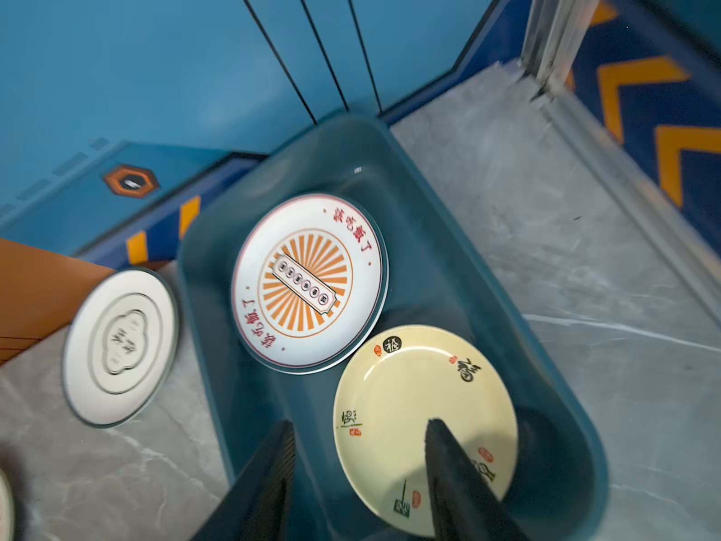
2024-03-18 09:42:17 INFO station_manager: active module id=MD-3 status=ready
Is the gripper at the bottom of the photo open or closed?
The gripper is open.
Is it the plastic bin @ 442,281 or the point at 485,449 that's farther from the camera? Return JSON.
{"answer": "plastic bin @ 442,281"}
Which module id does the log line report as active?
The active module id is MD-3.
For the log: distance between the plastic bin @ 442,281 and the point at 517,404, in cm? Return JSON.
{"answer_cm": 11.5}
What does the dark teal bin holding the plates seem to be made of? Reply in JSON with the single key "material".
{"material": "plastic"}
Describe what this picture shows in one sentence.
A dark gripper reaches over a teal bin holding a white plate with an orange sunburst and a cream plate with Chinese characters, while another white plate lies on the grey marbled surface beside it.
